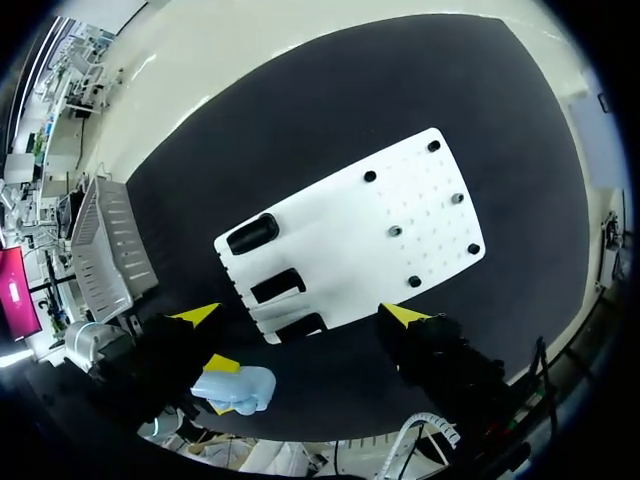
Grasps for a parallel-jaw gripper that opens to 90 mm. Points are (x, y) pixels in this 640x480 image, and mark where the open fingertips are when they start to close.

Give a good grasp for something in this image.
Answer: [[296, 310], [307, 340]]

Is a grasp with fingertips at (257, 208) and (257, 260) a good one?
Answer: Yes

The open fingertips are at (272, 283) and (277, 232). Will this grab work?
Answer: No

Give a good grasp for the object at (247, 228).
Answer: [[251, 213], [269, 253]]

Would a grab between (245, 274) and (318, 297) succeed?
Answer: Yes

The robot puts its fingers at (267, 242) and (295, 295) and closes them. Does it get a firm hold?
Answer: No

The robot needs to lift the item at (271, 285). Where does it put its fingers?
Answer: [[274, 264], [290, 298]]

